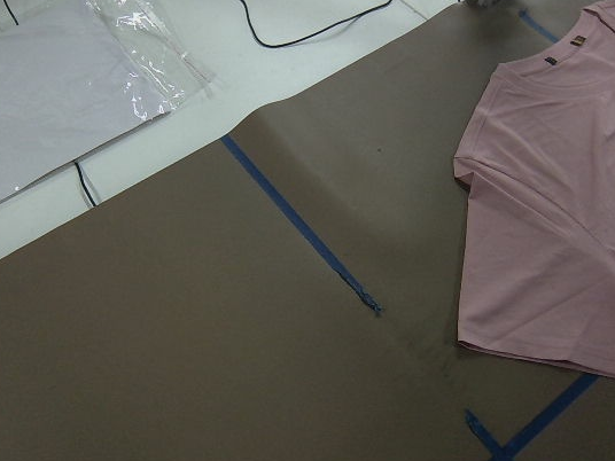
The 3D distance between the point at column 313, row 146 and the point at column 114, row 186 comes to 272 mm.
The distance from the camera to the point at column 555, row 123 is 581 mm.
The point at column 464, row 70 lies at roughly 621 mm from the camera.
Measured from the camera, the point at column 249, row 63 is 779 mm away.
